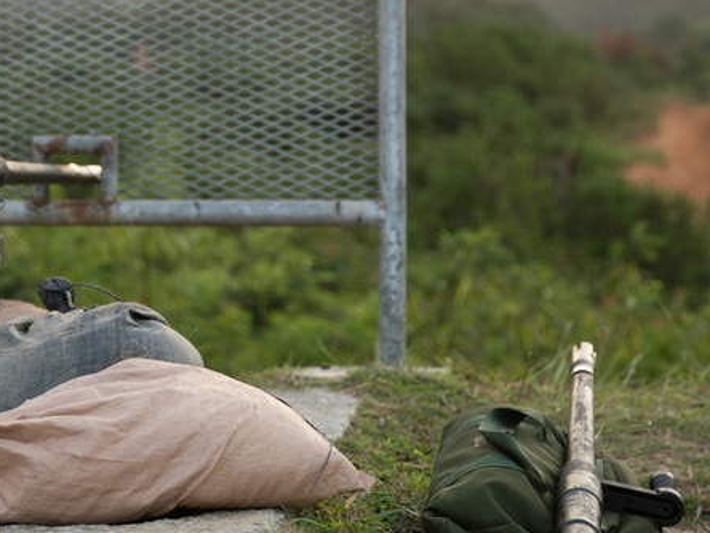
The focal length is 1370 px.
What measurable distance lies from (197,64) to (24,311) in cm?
118

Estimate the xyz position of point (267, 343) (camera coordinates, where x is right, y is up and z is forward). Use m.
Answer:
(-0.51, -0.45, 8.09)

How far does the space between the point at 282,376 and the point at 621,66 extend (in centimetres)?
4041

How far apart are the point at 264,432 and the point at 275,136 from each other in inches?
83.8

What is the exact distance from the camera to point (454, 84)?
26.0 meters

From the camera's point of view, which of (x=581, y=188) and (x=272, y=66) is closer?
(x=272, y=66)

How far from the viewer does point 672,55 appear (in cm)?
5202

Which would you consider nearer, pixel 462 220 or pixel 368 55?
pixel 368 55

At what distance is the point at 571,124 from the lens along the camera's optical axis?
2620 centimetres

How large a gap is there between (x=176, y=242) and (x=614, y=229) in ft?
21.6

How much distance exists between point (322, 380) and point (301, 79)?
3.45 ft

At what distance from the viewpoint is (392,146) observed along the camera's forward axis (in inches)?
181

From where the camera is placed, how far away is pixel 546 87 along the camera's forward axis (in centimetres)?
2793

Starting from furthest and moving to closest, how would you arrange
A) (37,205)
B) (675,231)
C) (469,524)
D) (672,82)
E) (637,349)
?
(672,82) → (675,231) → (637,349) → (37,205) → (469,524)

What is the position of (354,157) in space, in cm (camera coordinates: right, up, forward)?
(0, 37, 469)

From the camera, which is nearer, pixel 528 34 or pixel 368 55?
pixel 368 55

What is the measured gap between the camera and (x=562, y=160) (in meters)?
17.6

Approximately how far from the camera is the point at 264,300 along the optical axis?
881 centimetres

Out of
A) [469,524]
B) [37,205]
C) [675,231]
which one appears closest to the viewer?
[469,524]

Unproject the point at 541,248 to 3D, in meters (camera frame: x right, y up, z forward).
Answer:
(1.80, 0.18, 13.48)

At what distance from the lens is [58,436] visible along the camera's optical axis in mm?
2614

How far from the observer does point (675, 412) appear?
4.50m

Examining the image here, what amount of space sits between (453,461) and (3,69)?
249cm
